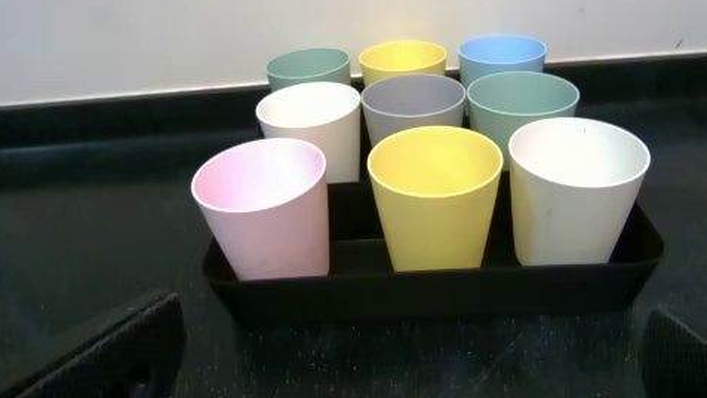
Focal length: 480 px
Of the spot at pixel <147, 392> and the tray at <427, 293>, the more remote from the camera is the tray at <427, 293>.
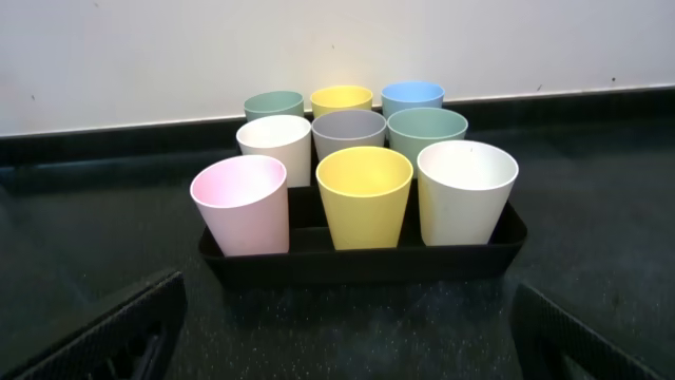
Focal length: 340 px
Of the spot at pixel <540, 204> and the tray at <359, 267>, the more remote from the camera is the spot at pixel <540, 204>.
